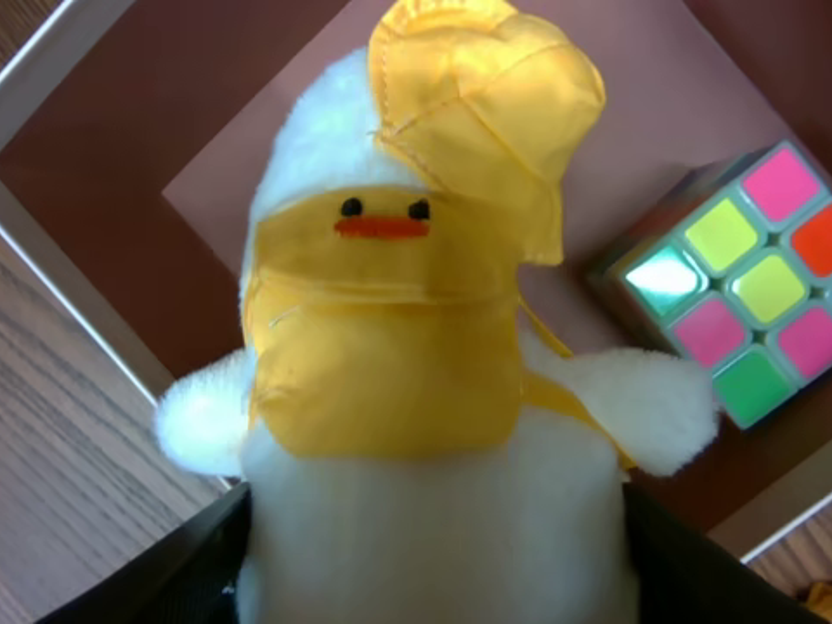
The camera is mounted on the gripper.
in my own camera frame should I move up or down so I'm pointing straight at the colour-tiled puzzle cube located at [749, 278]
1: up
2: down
1
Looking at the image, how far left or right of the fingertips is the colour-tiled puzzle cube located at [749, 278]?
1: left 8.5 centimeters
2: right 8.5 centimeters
2
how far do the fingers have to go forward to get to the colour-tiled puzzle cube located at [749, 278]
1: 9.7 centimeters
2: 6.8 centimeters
2
